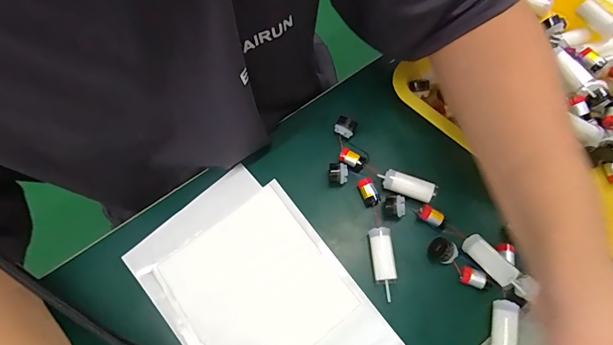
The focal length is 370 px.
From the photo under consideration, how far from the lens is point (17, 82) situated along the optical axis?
23.8 centimetres

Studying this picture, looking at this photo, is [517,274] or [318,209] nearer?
[517,274]

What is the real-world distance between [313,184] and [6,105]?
260mm

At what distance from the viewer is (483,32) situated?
31.2 centimetres

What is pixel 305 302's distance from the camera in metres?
0.354

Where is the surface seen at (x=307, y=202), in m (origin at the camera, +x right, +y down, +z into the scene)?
(0.001, 0.031, 0.381)

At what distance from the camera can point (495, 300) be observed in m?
0.334

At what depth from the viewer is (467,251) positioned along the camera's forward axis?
0.350 meters

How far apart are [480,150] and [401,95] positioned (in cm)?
11.3

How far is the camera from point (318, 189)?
0.387m

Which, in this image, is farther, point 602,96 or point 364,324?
point 602,96

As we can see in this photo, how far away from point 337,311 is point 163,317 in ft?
0.536

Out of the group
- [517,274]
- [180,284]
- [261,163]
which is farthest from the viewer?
[261,163]

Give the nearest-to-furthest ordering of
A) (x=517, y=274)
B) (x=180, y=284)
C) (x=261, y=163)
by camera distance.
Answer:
(x=517, y=274)
(x=180, y=284)
(x=261, y=163)

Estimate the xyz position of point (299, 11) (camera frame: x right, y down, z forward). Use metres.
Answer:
(-0.005, -0.131, 0.300)

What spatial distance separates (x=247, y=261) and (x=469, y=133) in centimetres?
24.4

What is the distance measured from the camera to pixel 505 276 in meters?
0.323

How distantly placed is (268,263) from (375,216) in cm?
11.7

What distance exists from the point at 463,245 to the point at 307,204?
15.7 centimetres

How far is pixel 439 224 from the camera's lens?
0.358m

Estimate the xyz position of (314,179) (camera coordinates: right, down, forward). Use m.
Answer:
(0.008, 0.007, 0.394)

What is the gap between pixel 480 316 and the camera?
1.096 feet

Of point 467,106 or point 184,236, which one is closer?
point 467,106
